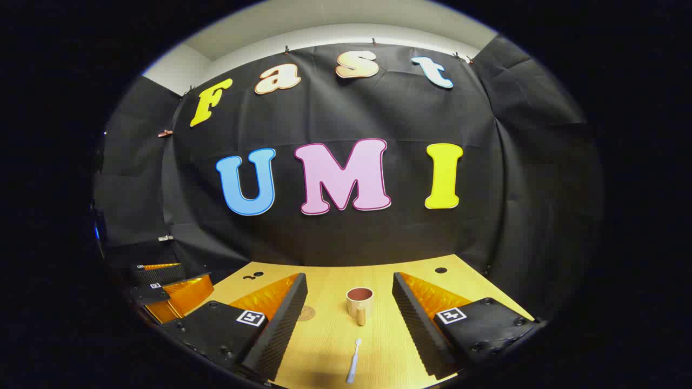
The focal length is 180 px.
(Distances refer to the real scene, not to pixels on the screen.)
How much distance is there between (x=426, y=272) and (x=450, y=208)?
0.319m

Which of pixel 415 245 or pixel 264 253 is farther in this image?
pixel 264 253

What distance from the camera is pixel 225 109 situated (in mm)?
551

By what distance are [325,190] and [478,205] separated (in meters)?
0.696

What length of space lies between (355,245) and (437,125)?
67.4 cm

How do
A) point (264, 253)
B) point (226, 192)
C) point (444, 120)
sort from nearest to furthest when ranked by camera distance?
point (444, 120)
point (226, 192)
point (264, 253)

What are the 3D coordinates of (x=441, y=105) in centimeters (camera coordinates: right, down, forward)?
(41.7, -46.3, 56.7)

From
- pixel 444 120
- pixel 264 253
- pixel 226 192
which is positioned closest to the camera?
pixel 444 120

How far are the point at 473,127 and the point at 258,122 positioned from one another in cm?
95.1

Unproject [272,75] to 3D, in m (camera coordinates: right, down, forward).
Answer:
(-0.331, -0.634, 0.539)

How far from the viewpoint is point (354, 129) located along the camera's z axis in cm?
60.1

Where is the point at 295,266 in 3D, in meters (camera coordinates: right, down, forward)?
(-0.252, 0.383, 0.792)

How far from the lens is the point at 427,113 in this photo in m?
0.578

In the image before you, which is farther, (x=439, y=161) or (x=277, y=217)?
(x=277, y=217)

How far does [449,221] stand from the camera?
2.169 feet

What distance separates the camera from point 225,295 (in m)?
0.459

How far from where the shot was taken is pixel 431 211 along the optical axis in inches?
25.81

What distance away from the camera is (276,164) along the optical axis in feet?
2.040

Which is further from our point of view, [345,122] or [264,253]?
[264,253]

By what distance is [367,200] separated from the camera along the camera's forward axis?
0.648 m

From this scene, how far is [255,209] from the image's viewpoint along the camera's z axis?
0.664 meters

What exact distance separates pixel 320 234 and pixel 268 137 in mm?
499

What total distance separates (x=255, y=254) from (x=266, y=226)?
0.836ft
